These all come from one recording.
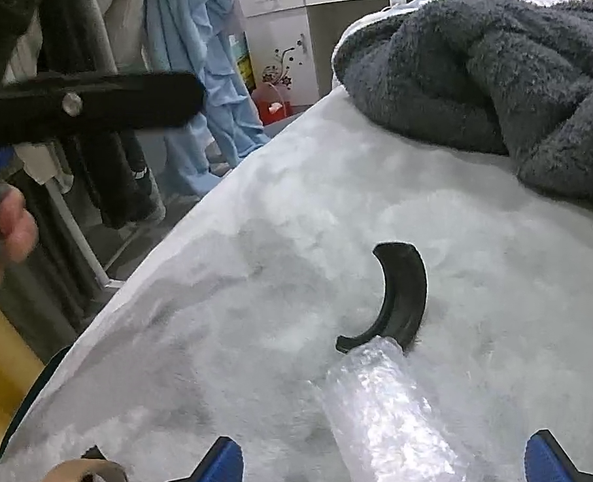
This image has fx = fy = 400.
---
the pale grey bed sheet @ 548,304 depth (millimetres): 159
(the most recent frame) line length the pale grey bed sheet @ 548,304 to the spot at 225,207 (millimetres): 236
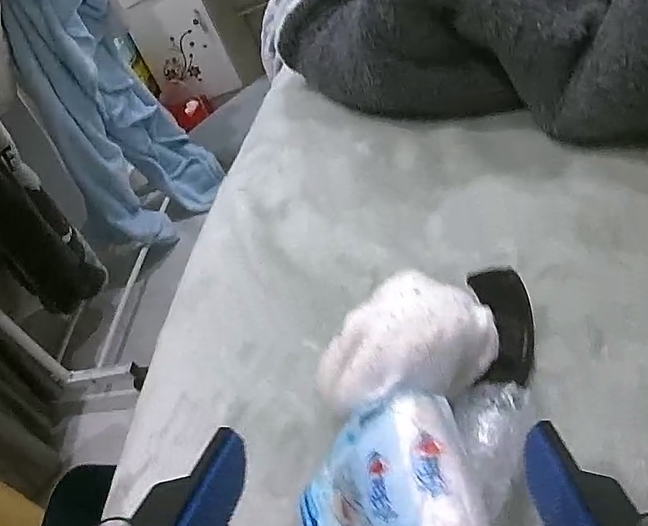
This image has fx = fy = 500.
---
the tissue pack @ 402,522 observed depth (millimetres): 115
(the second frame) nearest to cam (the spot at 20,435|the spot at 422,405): spot at 422,405
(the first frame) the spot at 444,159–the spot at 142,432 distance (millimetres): 274
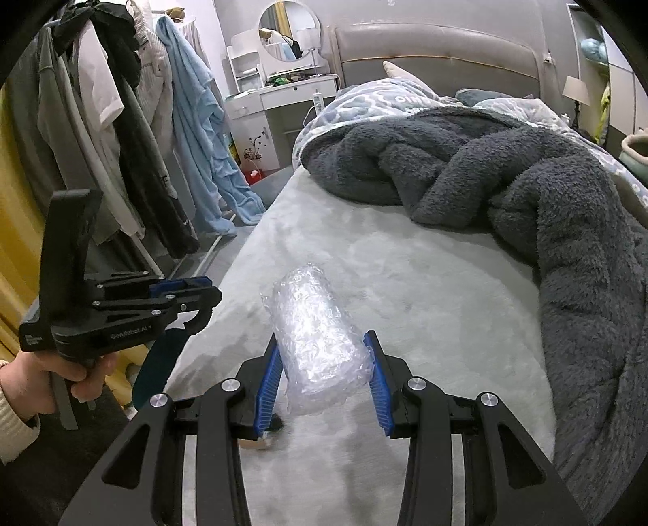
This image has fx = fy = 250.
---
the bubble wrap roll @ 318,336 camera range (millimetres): 97
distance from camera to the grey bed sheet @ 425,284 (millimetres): 253
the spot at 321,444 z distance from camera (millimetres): 157
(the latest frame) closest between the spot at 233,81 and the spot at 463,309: spot at 463,309
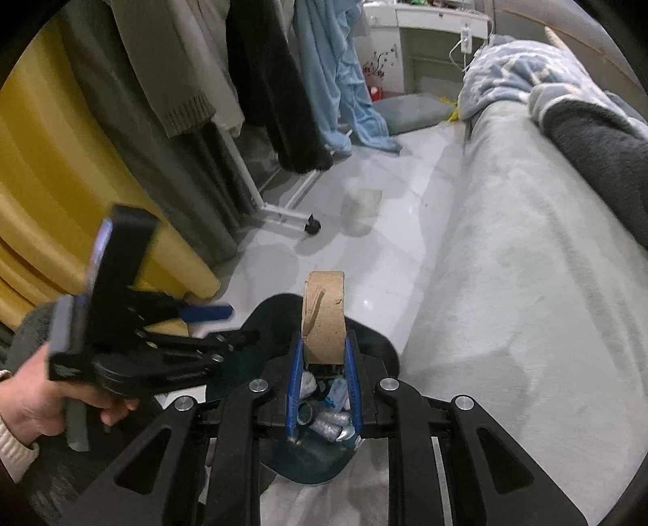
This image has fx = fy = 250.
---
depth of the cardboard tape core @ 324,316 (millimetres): 113
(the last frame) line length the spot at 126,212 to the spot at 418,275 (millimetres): 648
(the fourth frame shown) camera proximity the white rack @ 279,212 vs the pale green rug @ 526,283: pale green rug
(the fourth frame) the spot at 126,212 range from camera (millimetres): 91
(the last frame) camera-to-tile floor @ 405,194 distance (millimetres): 797
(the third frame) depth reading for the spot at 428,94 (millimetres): 882
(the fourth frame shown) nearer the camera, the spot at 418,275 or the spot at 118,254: spot at 118,254
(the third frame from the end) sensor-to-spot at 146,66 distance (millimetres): 1576
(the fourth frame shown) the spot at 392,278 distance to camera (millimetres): 645
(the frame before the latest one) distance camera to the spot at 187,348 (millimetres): 252
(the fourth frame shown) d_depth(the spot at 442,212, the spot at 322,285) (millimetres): 609
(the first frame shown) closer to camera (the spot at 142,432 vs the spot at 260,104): spot at 142,432
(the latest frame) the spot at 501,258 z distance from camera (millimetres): 165
